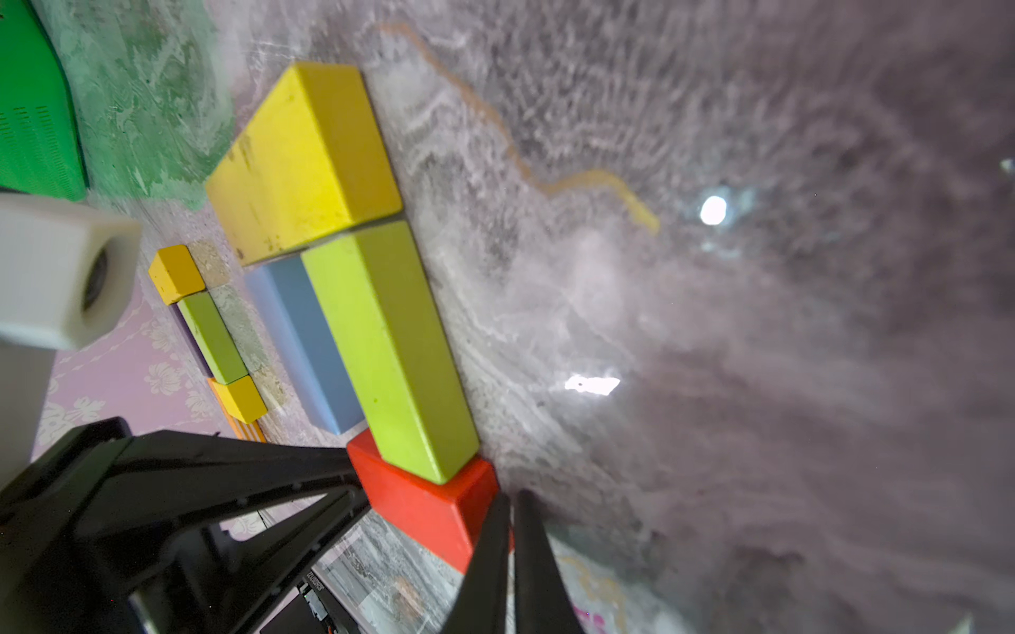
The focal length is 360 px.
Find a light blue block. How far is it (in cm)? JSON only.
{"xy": [280, 287], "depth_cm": 11.6}
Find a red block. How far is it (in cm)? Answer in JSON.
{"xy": [439, 513], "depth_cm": 9.5}
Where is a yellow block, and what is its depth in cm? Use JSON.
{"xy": [301, 181], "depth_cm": 7.9}
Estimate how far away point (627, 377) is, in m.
0.062
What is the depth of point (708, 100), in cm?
4.2
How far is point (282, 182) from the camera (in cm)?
8.5
